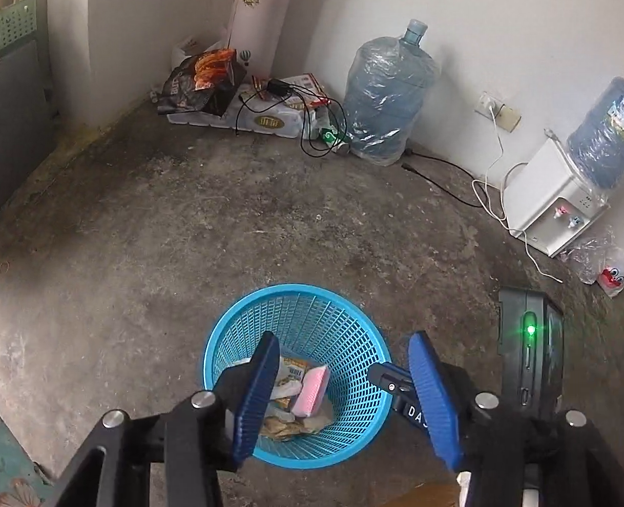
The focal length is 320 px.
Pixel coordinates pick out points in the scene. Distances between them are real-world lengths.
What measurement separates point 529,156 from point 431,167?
1.451 ft

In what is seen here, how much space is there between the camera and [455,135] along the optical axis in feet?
3.555

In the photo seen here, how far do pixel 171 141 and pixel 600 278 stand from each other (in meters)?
1.862

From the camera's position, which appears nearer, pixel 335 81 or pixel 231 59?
pixel 231 59

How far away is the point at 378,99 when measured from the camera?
86.9 cm

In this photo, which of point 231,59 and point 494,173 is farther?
point 494,173

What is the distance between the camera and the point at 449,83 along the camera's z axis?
3.089 ft

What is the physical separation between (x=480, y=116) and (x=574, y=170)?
40.9cm

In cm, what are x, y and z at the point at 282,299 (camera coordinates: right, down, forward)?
(-4.4, 6.6, 45.5)

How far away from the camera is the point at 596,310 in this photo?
0.962 metres

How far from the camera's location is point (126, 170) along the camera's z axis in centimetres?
76.1

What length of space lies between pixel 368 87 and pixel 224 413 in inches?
38.37

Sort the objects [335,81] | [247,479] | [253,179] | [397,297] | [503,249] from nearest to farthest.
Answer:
1. [247,479]
2. [397,297]
3. [253,179]
4. [503,249]
5. [335,81]

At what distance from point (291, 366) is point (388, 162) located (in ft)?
2.605

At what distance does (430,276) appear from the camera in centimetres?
81.3

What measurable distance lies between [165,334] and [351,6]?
1121mm

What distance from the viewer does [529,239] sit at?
3.406ft

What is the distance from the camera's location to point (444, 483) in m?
0.495

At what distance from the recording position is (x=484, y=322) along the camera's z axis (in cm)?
76.9

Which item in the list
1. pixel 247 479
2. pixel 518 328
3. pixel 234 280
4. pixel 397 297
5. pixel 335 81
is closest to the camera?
pixel 518 328

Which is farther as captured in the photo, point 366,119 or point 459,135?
point 459,135

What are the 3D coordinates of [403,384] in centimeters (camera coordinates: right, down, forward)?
(6.6, 9.6, 21.0)

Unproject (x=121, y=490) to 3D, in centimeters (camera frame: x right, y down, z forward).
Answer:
(-4.5, 5.2, 4.6)
